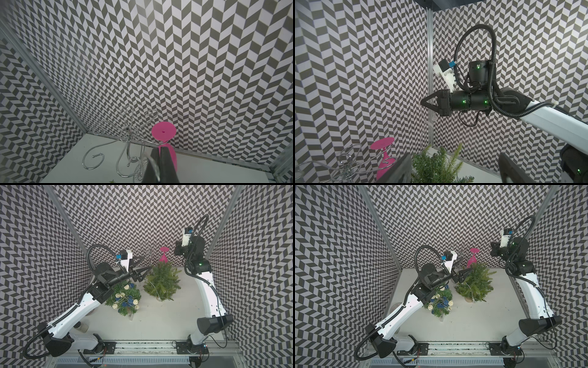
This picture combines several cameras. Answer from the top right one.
Q: How far is the tree at 434,166 laterally from where the fingertips are?
A: Left by 2.4 cm.
Q: Give the along-axis distance from the fingertip plane to the tree at 434,166.
A: 9.3 cm.
Q: In the wrist camera, up or down from the end effector centerline, how far is the tree at 434,166?
A: Down by 18.9 cm.
